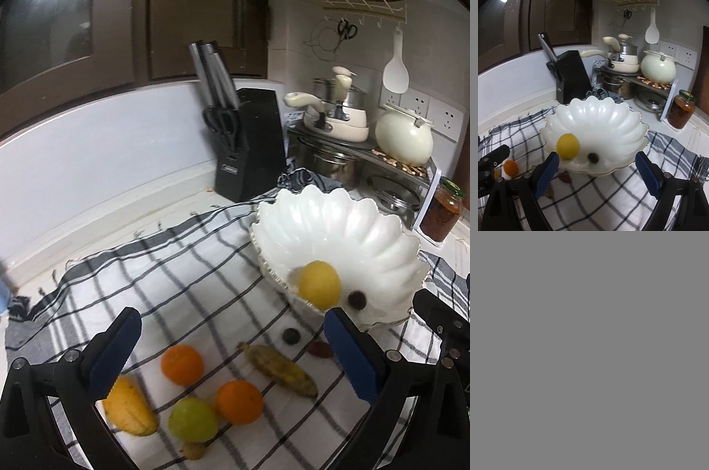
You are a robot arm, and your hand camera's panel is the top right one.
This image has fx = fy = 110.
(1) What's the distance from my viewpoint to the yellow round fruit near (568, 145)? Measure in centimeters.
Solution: 23.7 cm
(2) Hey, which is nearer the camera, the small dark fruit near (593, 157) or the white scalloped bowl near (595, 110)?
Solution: The small dark fruit
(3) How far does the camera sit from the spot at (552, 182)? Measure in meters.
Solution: 0.209 m
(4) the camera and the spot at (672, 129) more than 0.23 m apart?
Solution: Yes
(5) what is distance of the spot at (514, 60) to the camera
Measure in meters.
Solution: 0.328 m
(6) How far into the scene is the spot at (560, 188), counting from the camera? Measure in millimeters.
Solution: 199 mm
